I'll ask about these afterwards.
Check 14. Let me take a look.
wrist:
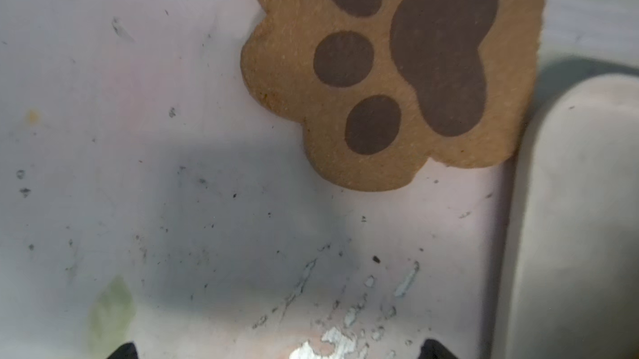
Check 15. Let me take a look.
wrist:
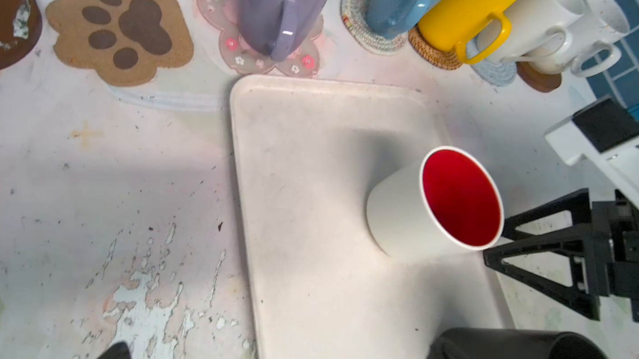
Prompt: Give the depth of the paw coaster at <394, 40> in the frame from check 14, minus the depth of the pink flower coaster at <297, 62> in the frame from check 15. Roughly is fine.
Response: -22cm

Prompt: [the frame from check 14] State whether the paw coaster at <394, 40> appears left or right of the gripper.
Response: right

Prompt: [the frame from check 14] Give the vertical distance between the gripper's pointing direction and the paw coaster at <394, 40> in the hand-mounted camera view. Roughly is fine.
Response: up 8cm

